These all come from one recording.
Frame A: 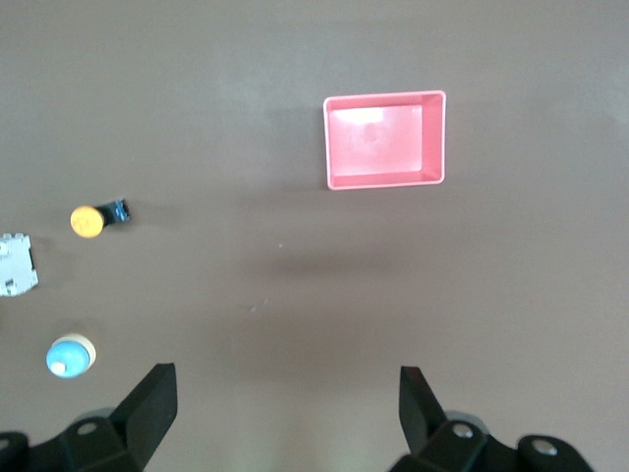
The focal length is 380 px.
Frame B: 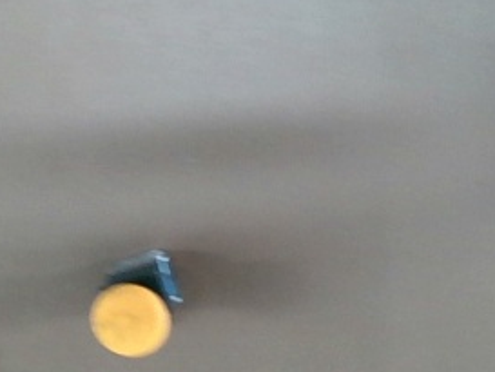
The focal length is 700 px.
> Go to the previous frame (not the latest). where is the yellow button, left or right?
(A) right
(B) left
B
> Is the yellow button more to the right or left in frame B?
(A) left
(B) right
A
